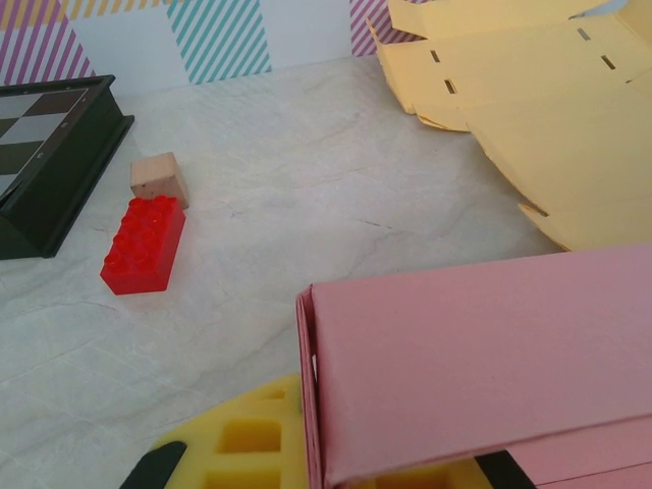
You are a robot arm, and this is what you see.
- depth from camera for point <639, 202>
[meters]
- 0.242 m.
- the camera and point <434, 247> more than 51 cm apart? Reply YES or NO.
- NO.
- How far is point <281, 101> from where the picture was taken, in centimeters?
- 37.8 cm.
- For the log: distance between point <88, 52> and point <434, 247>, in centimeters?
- 37.8 cm.
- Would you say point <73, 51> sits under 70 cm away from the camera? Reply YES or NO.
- YES.
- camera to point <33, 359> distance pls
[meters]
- 0.211 m.
